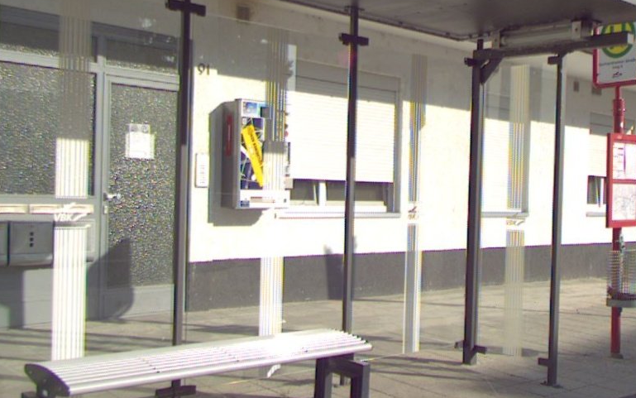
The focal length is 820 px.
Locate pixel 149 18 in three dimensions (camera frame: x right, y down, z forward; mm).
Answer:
(-1523, -1568, 7474)

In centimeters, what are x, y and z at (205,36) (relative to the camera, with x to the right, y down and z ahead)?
(-107, -148, 785)

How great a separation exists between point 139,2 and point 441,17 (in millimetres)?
3019

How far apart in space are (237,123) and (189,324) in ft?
6.52

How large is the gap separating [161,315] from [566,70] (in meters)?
4.05

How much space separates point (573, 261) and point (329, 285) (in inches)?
215

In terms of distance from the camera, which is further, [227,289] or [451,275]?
[451,275]

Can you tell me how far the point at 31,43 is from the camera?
6787 millimetres

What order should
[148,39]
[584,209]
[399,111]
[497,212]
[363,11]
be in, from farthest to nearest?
1. [584,209]
2. [497,212]
3. [399,111]
4. [148,39]
5. [363,11]

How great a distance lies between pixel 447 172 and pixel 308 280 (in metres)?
2.74

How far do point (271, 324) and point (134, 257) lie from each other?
1.43 m

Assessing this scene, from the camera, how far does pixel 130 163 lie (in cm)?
752

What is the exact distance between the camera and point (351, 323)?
297 inches

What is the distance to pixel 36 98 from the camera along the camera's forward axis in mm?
6802

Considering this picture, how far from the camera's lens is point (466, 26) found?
5999mm

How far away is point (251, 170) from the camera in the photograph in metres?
7.99

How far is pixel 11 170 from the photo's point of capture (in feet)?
21.5

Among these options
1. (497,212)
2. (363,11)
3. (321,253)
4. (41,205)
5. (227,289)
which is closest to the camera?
(363,11)

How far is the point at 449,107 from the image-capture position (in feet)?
34.8

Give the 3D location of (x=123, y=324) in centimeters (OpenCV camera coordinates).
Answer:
(-161, 101, 688)

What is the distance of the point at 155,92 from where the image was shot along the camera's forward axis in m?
7.63

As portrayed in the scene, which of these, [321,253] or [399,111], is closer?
[321,253]

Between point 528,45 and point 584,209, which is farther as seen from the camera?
point 584,209
